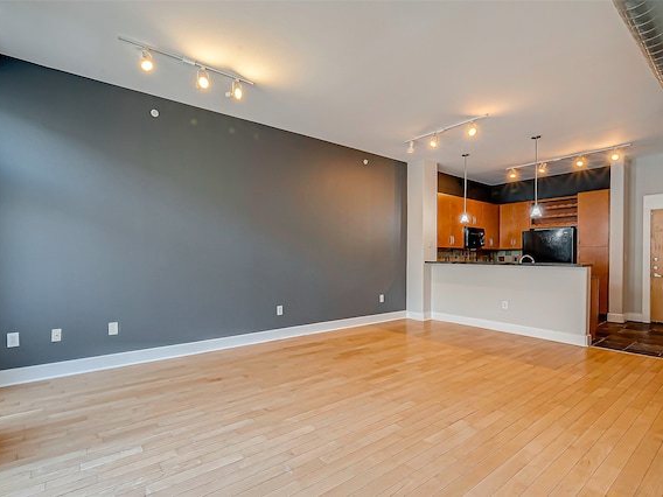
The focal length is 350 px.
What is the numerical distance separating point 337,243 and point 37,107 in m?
3.73

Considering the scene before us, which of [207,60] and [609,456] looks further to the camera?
[207,60]

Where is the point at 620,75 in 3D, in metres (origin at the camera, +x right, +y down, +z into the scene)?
(2.72, -1.63, 3.14)

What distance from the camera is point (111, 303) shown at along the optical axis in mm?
3656

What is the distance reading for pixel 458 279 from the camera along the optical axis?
5841mm

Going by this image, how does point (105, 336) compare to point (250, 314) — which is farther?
point (250, 314)

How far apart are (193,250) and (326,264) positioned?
1938 mm

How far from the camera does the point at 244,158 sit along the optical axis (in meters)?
4.57

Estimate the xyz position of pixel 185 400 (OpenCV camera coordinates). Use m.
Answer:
(-1.17, 1.23, 2.85)

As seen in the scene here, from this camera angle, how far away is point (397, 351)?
4155 mm

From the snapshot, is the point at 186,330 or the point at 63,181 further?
the point at 186,330

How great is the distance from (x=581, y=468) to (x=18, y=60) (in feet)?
17.5

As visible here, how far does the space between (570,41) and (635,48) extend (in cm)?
57

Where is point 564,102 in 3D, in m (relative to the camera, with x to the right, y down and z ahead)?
(2.58, -1.62, 3.73)

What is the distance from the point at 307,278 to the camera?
5.10 metres

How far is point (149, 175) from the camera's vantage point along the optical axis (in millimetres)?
3910

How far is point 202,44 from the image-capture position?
292 cm

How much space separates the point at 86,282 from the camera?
11.6 ft

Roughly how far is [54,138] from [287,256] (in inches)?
109

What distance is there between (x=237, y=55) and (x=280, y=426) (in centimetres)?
301

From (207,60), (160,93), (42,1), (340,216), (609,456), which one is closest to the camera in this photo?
(609,456)

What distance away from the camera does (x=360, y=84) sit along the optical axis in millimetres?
3506

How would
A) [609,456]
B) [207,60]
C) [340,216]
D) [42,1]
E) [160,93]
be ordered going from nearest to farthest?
[609,456]
[42,1]
[207,60]
[160,93]
[340,216]
